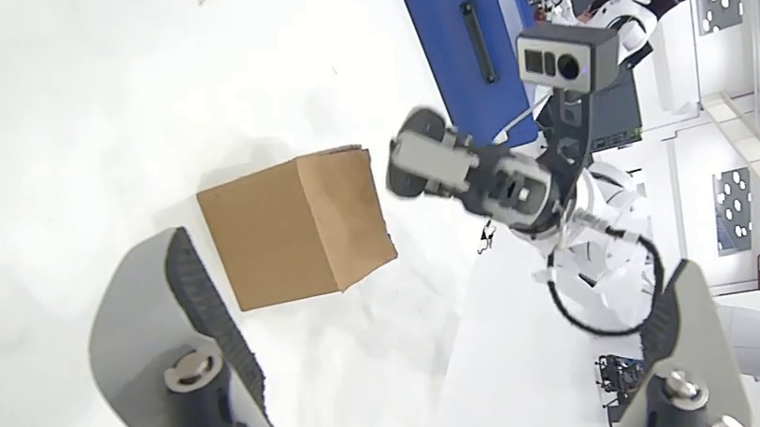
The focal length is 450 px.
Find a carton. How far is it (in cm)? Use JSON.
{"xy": [295, 229], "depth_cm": 25.8}
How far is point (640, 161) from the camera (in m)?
6.842
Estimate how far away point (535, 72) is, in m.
0.316
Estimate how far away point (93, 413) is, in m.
0.194
